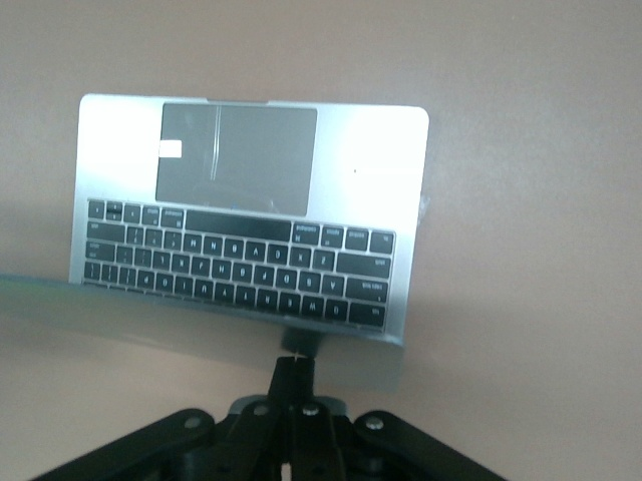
Prompt: distance camera the lid at (150, 331)
Response: approx. 20.3 centimeters

Prompt: In this picture, how far from the camera is the spot at (601, 464)?
Response: approx. 27.2 centimeters

Prompt: The spot at (550, 62) is how far from the camera?
Response: approx. 27.3 centimeters

